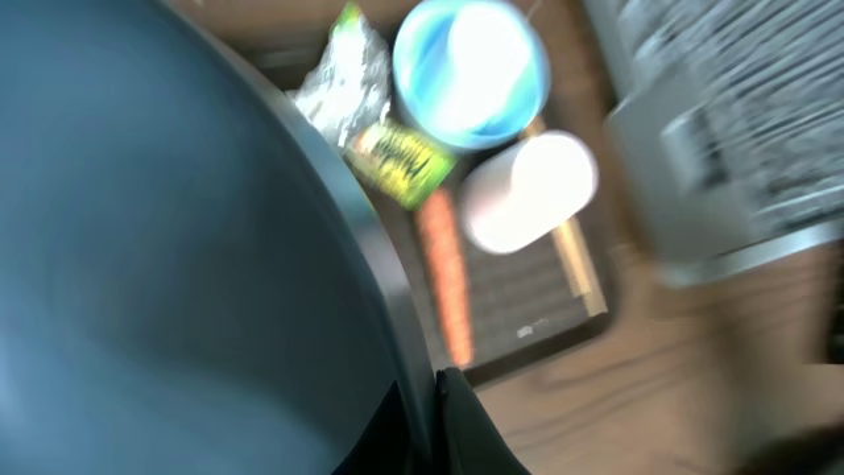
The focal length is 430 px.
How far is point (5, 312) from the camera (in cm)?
13.8
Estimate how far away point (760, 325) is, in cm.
40.5
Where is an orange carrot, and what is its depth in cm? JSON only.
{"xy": [435, 215], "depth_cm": 31.1}
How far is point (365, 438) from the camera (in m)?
0.07
